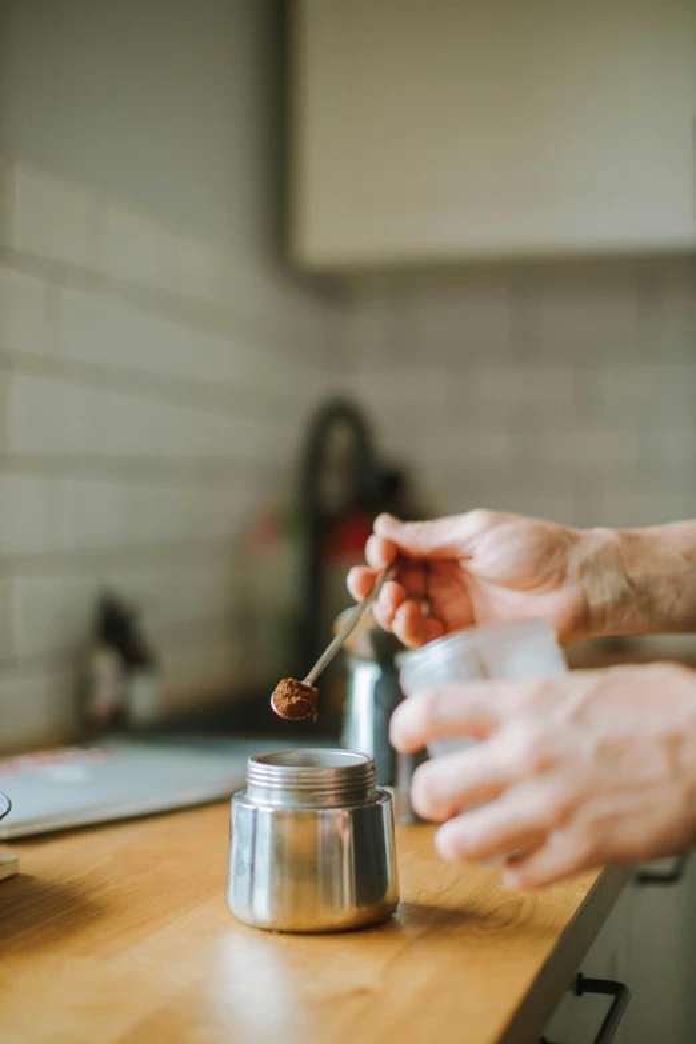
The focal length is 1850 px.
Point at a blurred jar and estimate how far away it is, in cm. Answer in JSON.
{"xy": [482, 663], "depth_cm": 75.1}
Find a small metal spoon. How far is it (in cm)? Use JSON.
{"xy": [343, 632], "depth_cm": 85.6}
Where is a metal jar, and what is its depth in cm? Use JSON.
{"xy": [312, 844], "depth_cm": 80.7}
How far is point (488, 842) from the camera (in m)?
0.690
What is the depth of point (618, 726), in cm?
68.9
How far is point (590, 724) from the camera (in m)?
0.689
